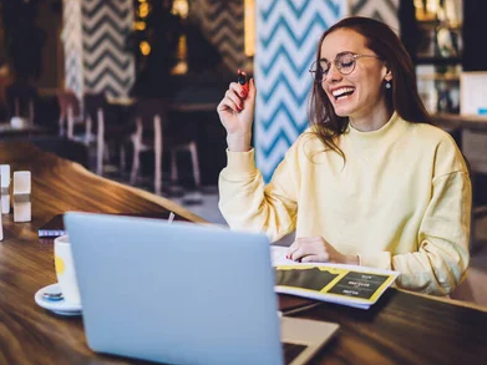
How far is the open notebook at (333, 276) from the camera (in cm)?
130.6
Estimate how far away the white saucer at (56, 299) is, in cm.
118.8
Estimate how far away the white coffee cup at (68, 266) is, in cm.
117.7
